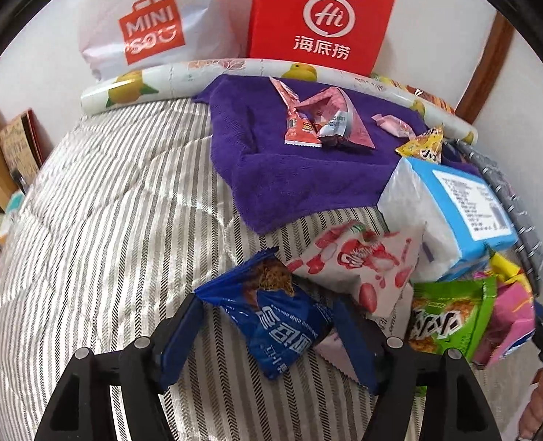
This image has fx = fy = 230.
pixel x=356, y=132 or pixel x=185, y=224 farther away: Pixel x=356, y=132
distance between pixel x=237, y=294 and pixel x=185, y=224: 6.9 centimetres
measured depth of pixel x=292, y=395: 9.0 centimetres
